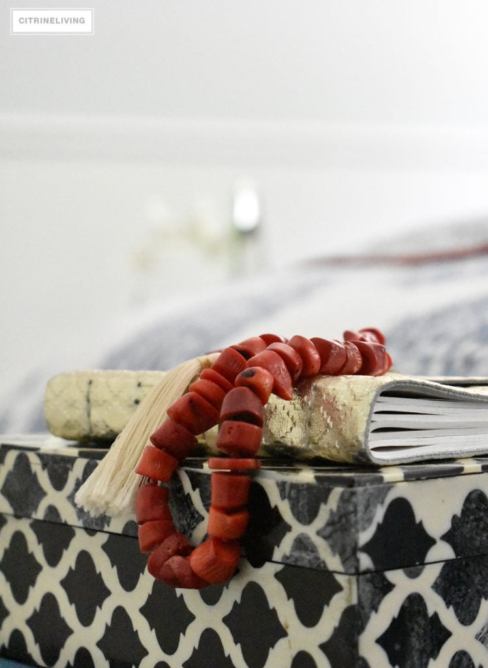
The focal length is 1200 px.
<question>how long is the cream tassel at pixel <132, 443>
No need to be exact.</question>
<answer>11 cm</answer>
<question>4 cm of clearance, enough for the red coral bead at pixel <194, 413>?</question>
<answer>Yes</answer>
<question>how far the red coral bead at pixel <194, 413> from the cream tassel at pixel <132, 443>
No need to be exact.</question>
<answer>6 cm</answer>
